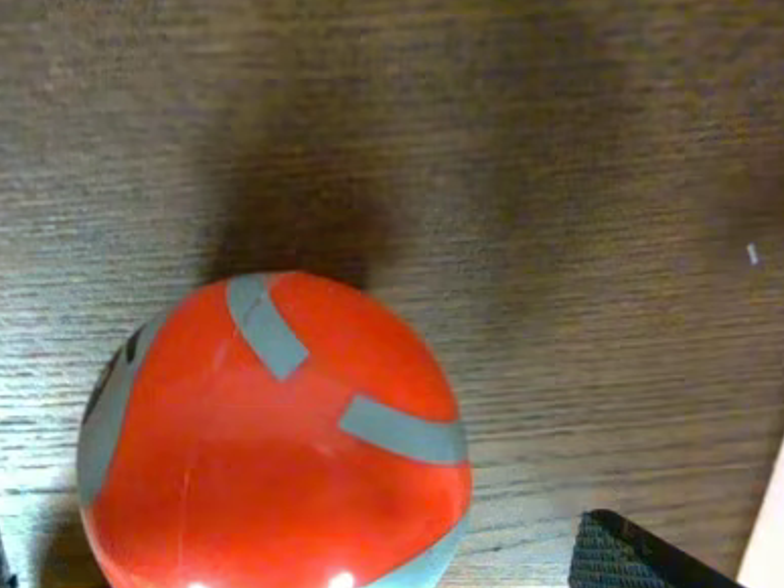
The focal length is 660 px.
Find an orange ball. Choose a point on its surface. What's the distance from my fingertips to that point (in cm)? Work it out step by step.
Where the fingertips would meet: pixel (291, 548), depth: about 9.5 cm
Orange ball: pixel (276, 467), depth: about 7.8 cm
Ahead = object depth - fingertip depth = 7.8 - 9.5 = -1.7 cm
Right of the fingertips: about -0.2 cm
Down from the fingertips: about -1.6 cm
Total distance = sqrt(ahead^2 + right^2 + down^2) = sqrt((-1.7)^2 + (-0.2)^2 + (-1.6)^2) = 2.3 cm
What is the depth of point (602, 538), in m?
0.09
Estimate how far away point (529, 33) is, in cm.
10.4
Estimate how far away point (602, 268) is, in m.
0.12
